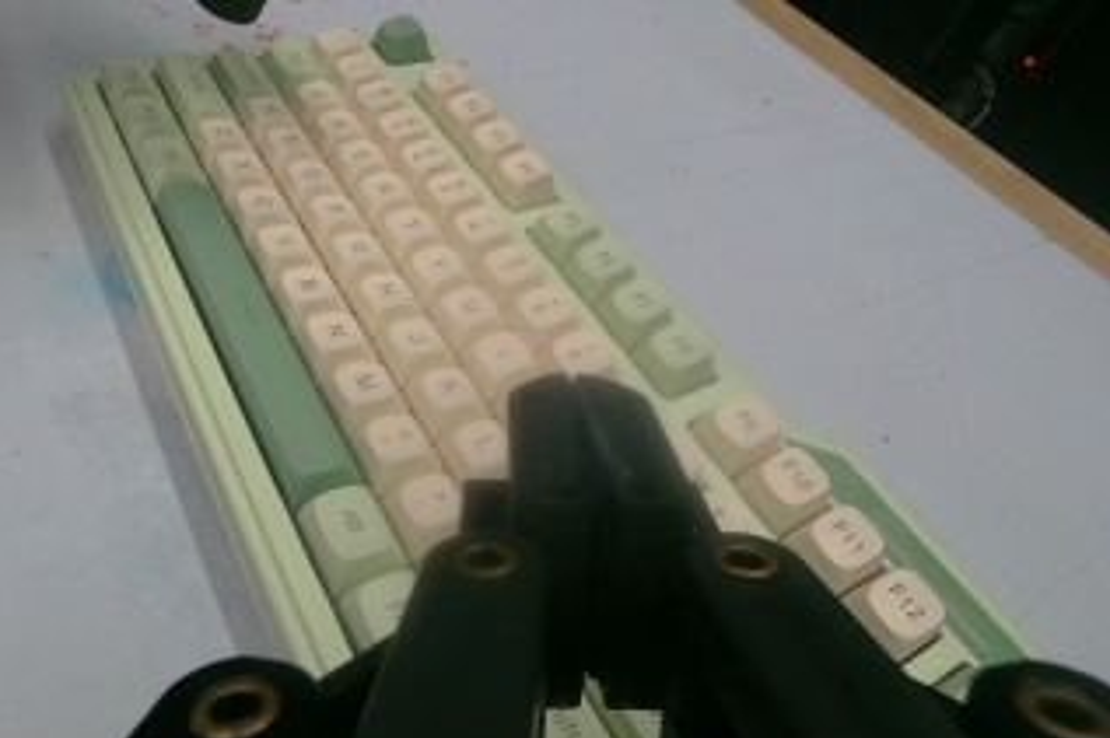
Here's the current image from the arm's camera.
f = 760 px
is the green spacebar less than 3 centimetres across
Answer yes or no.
Yes.
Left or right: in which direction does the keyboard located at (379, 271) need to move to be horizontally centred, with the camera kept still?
Right.
